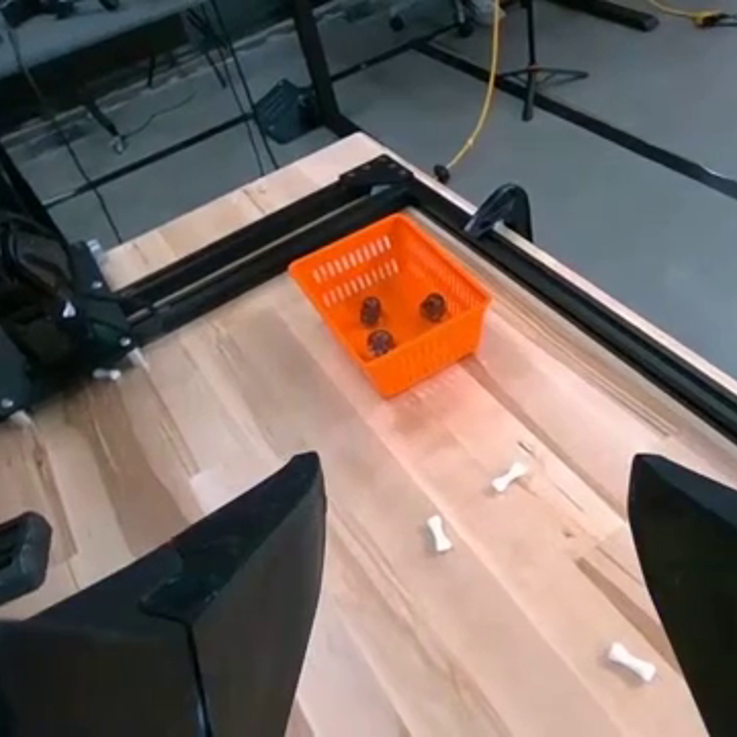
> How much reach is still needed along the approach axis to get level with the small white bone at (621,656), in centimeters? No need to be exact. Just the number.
19
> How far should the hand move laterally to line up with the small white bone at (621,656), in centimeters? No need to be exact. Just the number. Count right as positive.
+10
